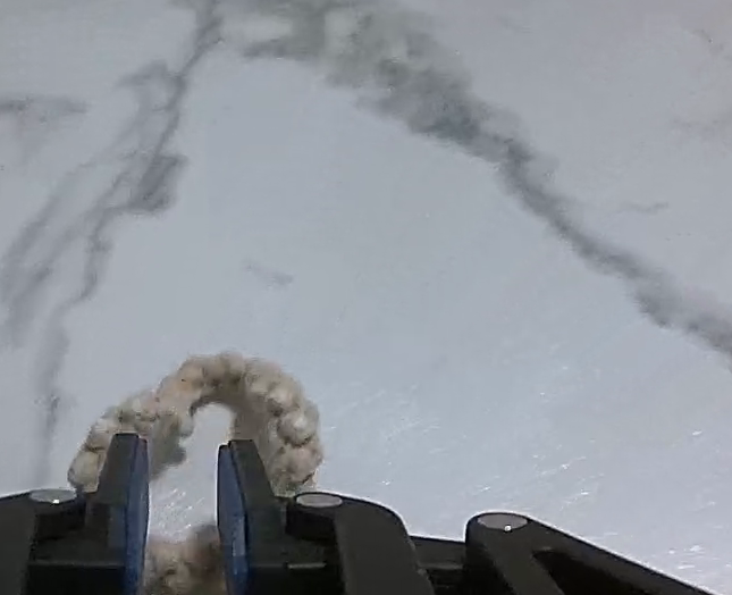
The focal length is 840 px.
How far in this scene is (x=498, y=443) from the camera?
195 mm

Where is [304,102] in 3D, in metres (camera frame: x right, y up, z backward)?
(-0.022, 0.073, -0.312)

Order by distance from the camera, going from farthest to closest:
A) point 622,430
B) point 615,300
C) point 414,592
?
point 615,300 > point 622,430 > point 414,592

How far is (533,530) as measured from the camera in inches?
3.70

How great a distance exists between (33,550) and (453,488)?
0.387 ft

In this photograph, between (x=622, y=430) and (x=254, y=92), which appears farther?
(x=254, y=92)

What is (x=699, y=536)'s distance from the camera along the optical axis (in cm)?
17.5

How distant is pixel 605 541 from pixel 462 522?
1.27 inches

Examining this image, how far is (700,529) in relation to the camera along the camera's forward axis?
0.176m

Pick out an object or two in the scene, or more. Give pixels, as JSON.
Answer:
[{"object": "braided rope handle", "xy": [223, 391]}]

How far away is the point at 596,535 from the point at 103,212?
0.178 meters

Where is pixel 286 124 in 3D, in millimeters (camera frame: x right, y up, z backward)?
(-28, 62, -301)

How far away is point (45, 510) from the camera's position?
3.58 inches

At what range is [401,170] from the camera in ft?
0.912

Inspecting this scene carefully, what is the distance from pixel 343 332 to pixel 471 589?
0.445ft

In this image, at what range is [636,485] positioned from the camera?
0.608ft

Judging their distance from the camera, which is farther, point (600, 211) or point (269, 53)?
point (269, 53)

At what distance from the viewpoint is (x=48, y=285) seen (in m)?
0.234
